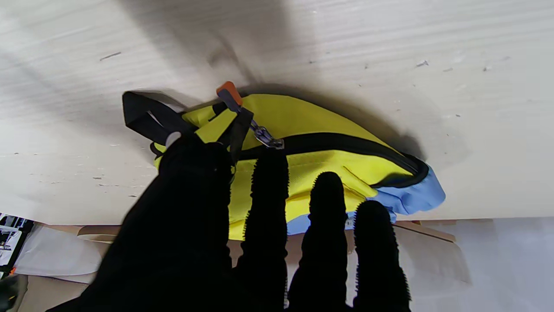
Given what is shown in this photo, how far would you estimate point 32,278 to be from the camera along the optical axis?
0.840m

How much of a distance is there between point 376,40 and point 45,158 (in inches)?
18.54

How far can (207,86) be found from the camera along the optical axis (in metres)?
0.210

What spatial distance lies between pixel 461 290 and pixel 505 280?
4.00 inches

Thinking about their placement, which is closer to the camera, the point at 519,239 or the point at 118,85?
the point at 118,85

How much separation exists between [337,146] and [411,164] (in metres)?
0.104

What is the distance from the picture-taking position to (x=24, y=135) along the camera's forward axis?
0.304 m

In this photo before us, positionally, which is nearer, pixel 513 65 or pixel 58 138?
pixel 513 65

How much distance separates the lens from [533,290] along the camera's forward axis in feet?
1.672

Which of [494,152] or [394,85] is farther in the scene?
[494,152]

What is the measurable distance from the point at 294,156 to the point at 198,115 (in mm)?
109

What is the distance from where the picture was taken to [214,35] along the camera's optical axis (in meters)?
0.165

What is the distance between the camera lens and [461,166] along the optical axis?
1.037 feet

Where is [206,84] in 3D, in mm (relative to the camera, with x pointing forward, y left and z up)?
(207, 51, 67)

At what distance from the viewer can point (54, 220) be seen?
0.822 meters

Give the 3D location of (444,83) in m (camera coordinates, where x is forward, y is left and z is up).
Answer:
(0.192, -0.147, 0.063)

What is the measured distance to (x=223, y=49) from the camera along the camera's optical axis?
0.175 metres

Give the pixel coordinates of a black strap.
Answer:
[147, 119]
